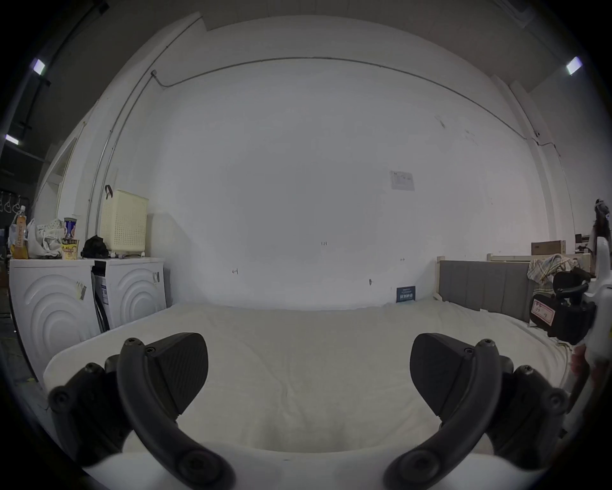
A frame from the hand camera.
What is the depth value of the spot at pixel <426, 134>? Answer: 1.33 meters
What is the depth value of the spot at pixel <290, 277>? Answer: 1.26 meters
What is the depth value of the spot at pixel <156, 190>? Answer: 1.31 meters
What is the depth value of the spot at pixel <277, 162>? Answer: 1.31 meters
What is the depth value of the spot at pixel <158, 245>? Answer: 1.28 meters
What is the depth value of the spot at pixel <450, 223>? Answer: 1.28 meters
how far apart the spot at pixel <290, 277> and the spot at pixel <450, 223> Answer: 1.46 meters
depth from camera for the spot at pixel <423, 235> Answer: 1.28 meters
